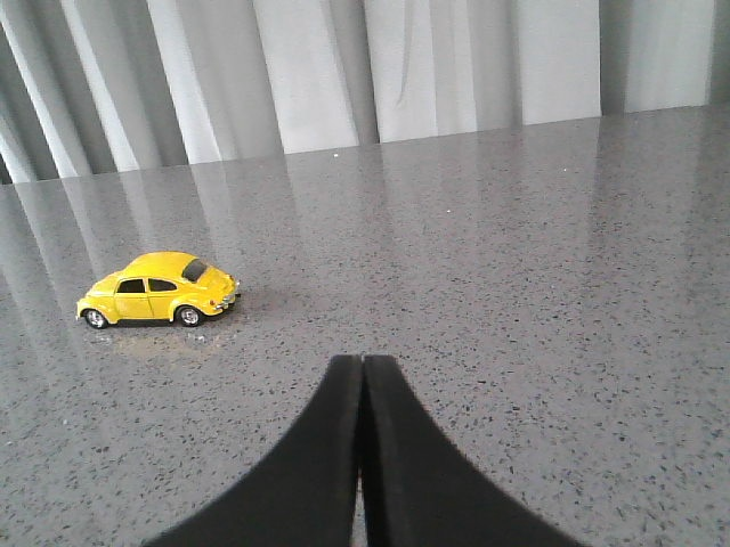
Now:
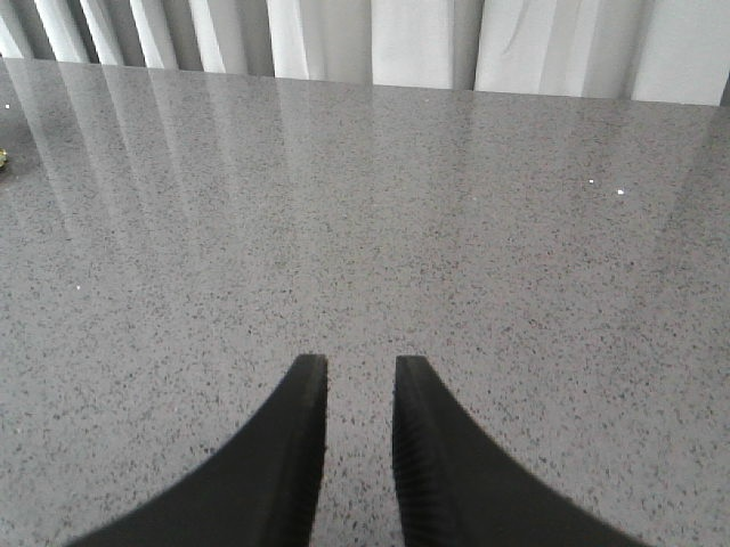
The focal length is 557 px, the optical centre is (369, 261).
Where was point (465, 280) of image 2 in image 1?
[385, 265]
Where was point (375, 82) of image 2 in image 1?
[287, 152]
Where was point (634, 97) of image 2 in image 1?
[525, 122]
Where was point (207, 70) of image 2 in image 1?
[120, 169]
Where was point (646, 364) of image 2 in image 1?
[576, 292]
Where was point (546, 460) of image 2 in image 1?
[488, 386]
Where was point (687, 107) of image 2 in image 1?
[573, 122]
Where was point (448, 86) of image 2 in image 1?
[355, 143]
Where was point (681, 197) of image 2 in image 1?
[582, 175]
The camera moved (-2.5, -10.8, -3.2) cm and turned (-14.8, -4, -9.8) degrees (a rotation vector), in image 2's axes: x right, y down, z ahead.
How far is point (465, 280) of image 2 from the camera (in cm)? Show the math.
Same point in image 1: (385, 265)
Lens distortion: small
Corrected for the turn = (385, 265) rotated by (14.8, 4, 9.8) degrees = (437, 125)
Parallax in y = 125 - 280 = -155 px
Pixels from centre = 125 - 261 = -136 px
Depth = (focal length × move down - pixels from centre × move ahead) / parallax = (557 × (-10.8) - (-136) × (-3.2)) / (-155) = (-6015.6 - 435.2) / (-155) = -6450.8 / (-155) = 41.6 cm
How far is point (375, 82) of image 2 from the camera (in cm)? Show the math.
Same point in image 1: (287, 152)
Lens distortion: small
Corrected for the turn = (287, 152) rotated by (14.8, 4, 9.8) degrees = (355, -18)
Parallax in y = -18 - 82 = -100 px
Pixels from centre = -18 - 261 = -279 px
Depth = (focal length × move down - pixels from centre × move ahead) / parallax = (557 × (-10.8) - (-279) × (-3.2)) / (-100) = (-6015.6 - 892.8) / (-100) = -6908.4 / (-100) = 69.1 cm
